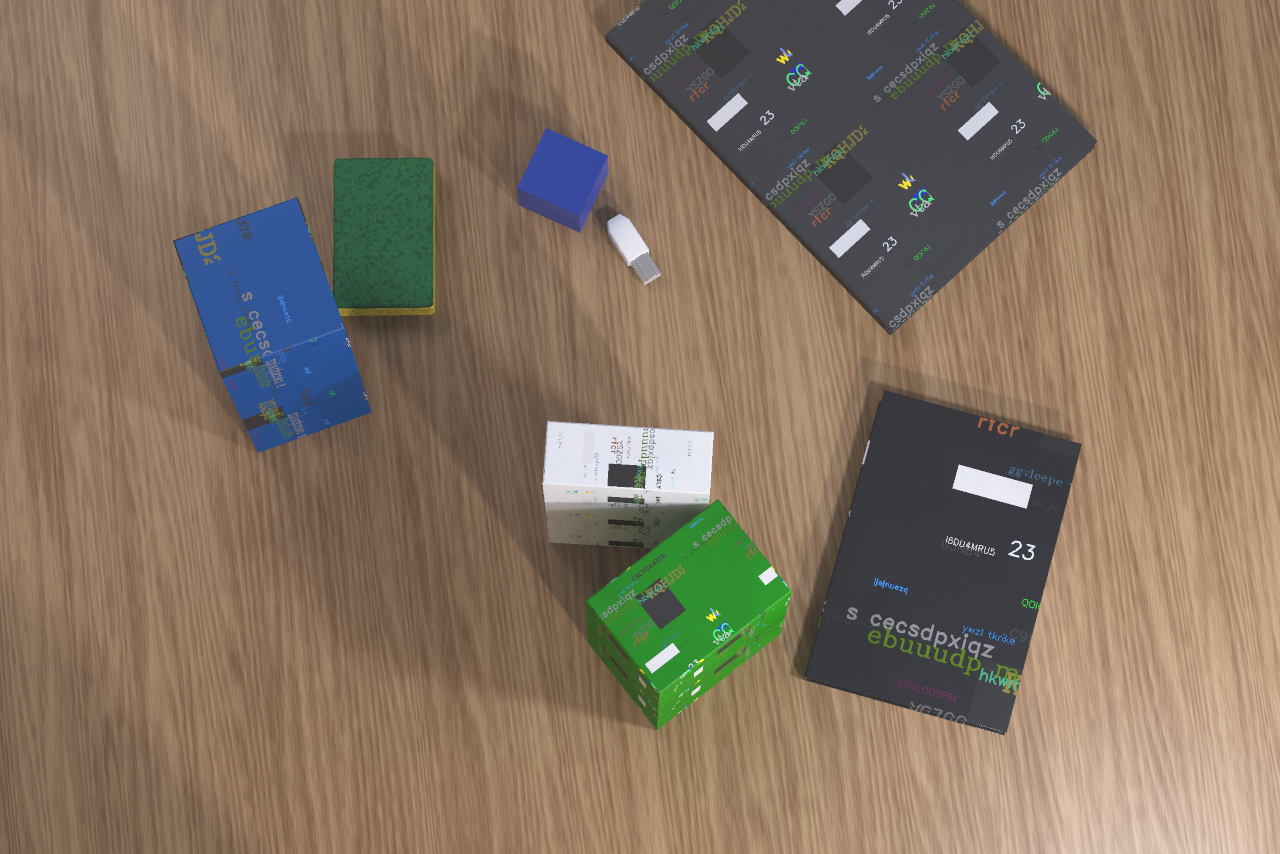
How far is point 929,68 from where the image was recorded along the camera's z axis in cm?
225.7

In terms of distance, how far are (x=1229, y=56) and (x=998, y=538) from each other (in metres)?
0.328

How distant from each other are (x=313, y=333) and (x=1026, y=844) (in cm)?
51.5

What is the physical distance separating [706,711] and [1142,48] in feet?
1.563

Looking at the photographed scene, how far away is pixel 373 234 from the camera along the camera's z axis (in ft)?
7.293

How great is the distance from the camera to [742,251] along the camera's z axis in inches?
88.50

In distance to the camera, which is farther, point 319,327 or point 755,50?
point 755,50

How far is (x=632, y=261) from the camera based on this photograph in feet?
7.339

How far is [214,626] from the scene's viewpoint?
2202 mm

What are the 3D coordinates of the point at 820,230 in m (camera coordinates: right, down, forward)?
(0.106, -0.115, 2.237)

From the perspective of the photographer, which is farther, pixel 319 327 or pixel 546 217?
pixel 546 217

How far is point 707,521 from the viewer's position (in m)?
2.055

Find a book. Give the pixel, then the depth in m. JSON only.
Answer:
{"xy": [862, 128], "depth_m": 2.250}

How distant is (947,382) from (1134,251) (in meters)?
0.137

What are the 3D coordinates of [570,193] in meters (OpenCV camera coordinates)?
(-0.040, -0.136, 2.214)

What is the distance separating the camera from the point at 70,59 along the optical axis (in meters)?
2.270

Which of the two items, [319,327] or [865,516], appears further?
[865,516]

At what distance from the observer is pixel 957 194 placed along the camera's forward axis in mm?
2242
